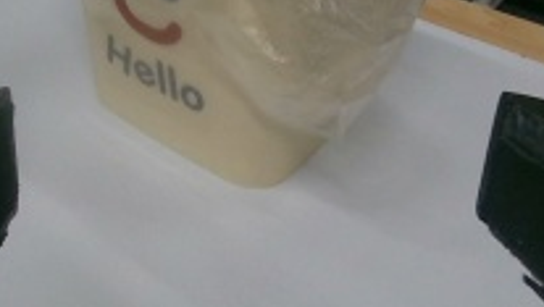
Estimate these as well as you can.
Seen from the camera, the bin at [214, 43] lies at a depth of 25.5 centimeters.
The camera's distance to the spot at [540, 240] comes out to 9.1 centimeters.
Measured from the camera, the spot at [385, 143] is 35.5 centimeters away.
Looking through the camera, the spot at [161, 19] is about 26.5 centimeters away.
